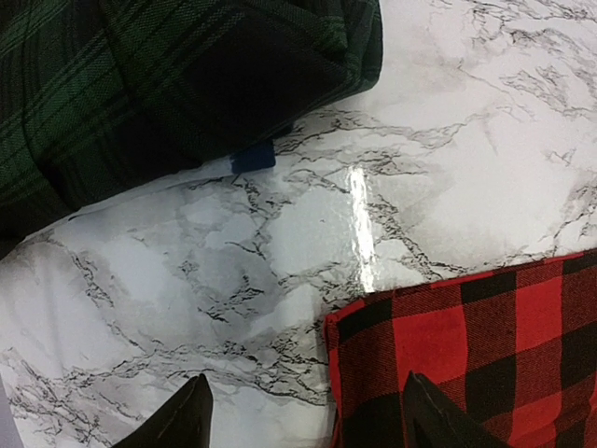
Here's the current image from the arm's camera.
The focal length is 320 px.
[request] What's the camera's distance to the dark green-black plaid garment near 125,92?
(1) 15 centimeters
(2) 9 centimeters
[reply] 2
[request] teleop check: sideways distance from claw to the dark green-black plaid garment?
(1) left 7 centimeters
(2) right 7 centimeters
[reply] 1
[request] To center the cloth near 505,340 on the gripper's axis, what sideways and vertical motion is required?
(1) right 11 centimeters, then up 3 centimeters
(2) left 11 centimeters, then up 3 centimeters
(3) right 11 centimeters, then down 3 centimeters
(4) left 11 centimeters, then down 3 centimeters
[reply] 3
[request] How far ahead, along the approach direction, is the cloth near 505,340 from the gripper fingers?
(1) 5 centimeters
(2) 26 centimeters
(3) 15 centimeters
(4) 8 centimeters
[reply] 1
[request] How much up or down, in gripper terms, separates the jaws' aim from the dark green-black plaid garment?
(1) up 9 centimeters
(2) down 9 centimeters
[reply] 1
